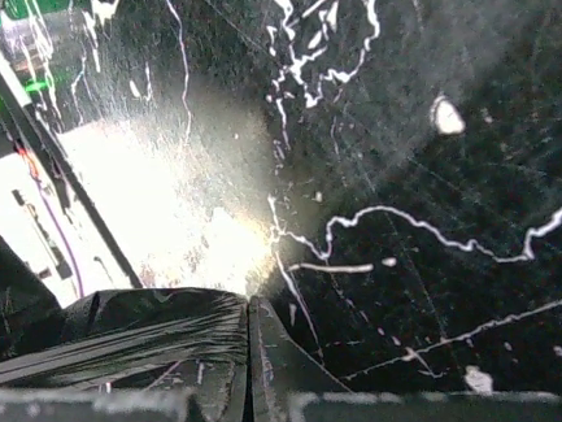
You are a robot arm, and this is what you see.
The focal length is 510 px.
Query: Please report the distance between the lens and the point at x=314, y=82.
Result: 91 mm.
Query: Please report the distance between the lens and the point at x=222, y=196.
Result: 150 mm.
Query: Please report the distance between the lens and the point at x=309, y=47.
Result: 88 mm.
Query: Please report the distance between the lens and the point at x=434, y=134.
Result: 74 mm.
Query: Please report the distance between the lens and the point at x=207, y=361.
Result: 92 mm.
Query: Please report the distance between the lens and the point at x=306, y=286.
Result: 130 mm.
